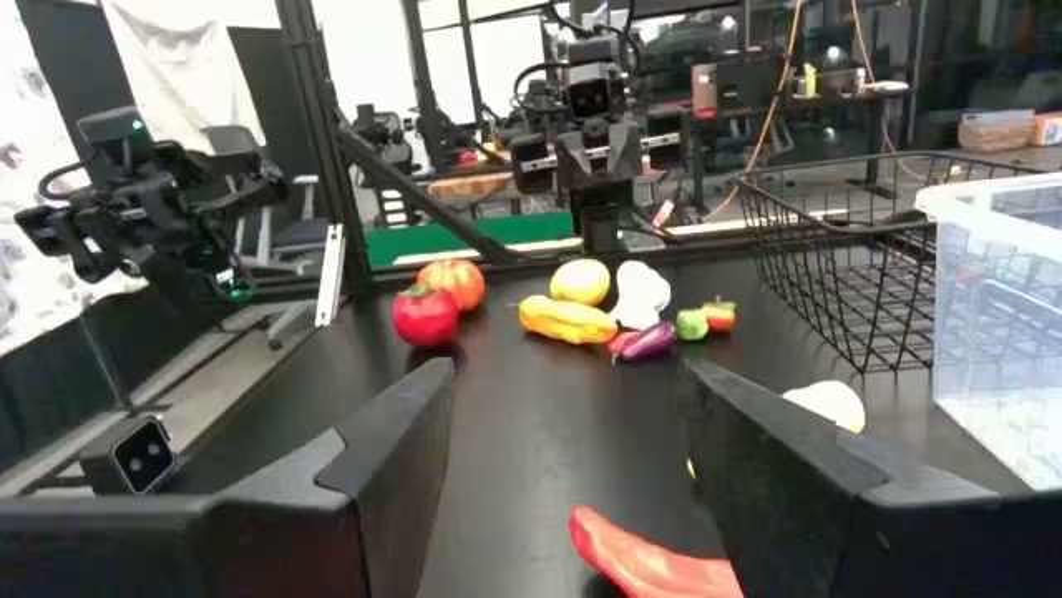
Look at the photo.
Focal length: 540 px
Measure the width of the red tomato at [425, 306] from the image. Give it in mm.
Around 64mm across.
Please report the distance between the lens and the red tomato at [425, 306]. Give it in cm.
Approximately 55.2cm.
